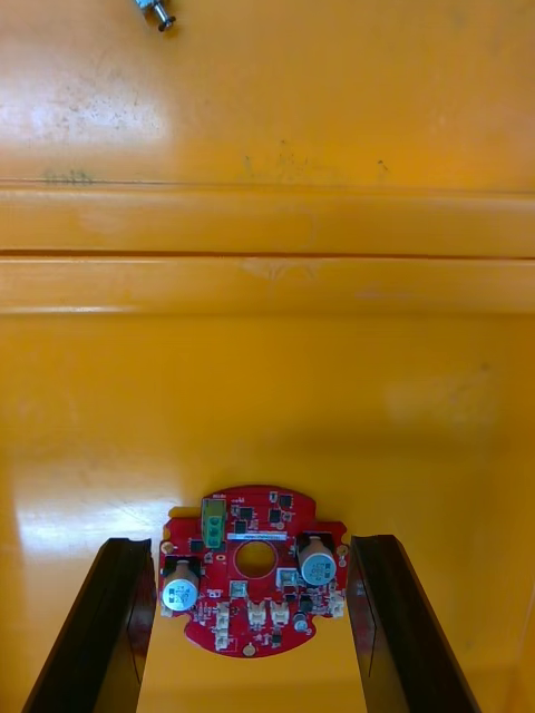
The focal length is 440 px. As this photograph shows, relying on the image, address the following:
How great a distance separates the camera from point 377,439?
20.3 centimetres

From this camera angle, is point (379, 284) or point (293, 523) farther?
point (293, 523)

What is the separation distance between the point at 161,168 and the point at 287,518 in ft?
0.53

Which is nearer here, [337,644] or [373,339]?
[373,339]

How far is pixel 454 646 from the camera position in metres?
0.25

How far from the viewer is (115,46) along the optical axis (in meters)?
0.15

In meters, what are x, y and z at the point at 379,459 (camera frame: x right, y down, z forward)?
(0.058, 0.054, 0.206)

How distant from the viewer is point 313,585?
195mm

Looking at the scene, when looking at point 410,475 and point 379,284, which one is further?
point 410,475

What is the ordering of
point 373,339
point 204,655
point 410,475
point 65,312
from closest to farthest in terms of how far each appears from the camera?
1. point 65,312
2. point 373,339
3. point 410,475
4. point 204,655

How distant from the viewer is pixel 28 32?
0.15m

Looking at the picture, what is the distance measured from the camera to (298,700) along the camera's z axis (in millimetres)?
249

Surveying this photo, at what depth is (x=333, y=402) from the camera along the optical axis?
0.20m

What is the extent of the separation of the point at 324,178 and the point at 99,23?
9.5cm

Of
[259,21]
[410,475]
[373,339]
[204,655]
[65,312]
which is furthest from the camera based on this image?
[204,655]

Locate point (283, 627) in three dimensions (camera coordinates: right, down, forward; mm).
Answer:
(13, 139, 214)

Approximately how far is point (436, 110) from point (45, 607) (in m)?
0.29

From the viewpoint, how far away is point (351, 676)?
24.6cm

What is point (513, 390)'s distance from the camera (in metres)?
0.20

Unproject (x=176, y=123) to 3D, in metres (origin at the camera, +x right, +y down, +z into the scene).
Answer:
(-0.029, -0.082, 0.159)

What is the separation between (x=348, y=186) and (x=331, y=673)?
0.848ft

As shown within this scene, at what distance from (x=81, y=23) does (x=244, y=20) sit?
0.06m

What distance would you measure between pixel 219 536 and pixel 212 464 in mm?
32
